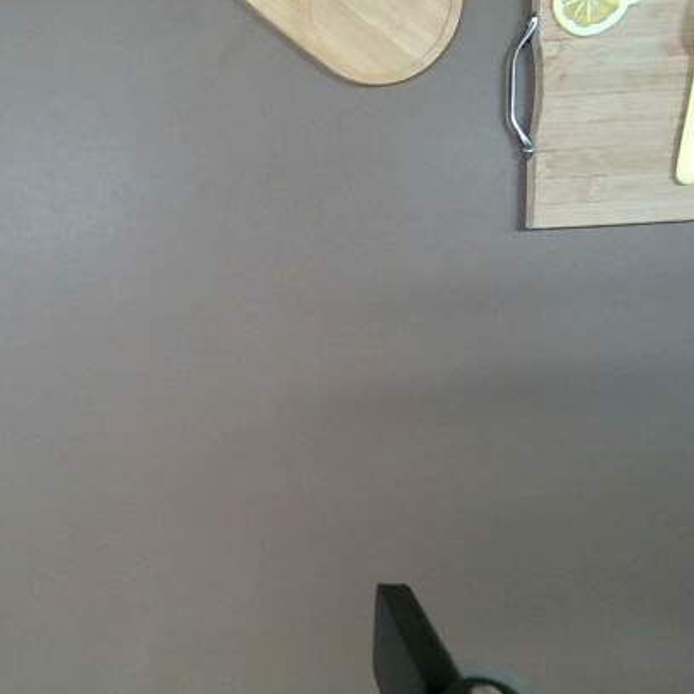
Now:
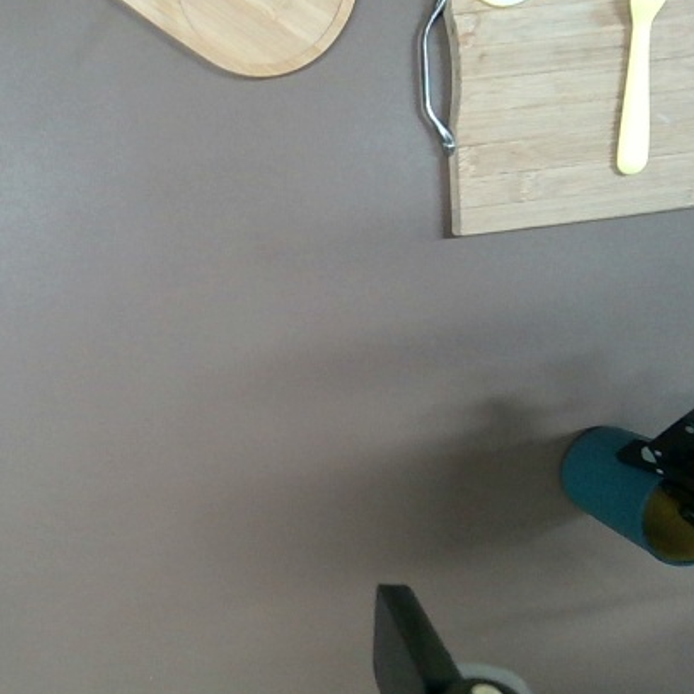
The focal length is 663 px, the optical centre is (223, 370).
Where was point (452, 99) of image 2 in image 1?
[534, 111]
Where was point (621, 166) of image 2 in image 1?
[679, 177]
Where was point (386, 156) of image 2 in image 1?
[473, 157]
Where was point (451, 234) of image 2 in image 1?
[523, 227]
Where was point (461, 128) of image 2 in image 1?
[540, 136]
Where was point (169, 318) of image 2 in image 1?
[277, 282]
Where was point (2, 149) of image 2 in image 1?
[153, 131]
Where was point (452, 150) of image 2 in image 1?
[531, 155]
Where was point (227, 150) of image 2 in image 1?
[338, 144]
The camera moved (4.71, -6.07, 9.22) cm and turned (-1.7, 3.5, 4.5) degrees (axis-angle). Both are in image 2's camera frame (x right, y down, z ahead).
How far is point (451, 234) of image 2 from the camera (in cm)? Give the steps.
Same point in image 1: (523, 227)
Lens distortion: small
Corrected for the turn = (523, 227) rotated by (1.7, -3.5, -4.5) degrees = (465, 189)
Shift in y = 189 − 234 = -45 px
Pixels from centre = 189 − 370 = -181 px
Depth = (focal length × move down − pixels from centre × move ahead) / shift = (663 × (-6.07) − (-181) × 9.22) / (-45) = (-4024.41 − (-1668.82)) / (-45) = -2355.59 / (-45) = 52.3 cm
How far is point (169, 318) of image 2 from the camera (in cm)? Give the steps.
Same point in image 1: (277, 282)
Lens distortion: small
Corrected for the turn = (277, 282) rotated by (1.7, -3.5, -4.5) degrees = (229, 260)
Shift in x = 229 − 169 = 60 px
Pixels from centre = 229 − 223 = 6 px
Depth = (focal length × move right − pixels from centre × move ahead) / shift = (663 × 4.71 − 6 × 9.22) / 60 = (3122.73 − 55.32) / 60 = 3067.41 / 60 = 51.1 cm
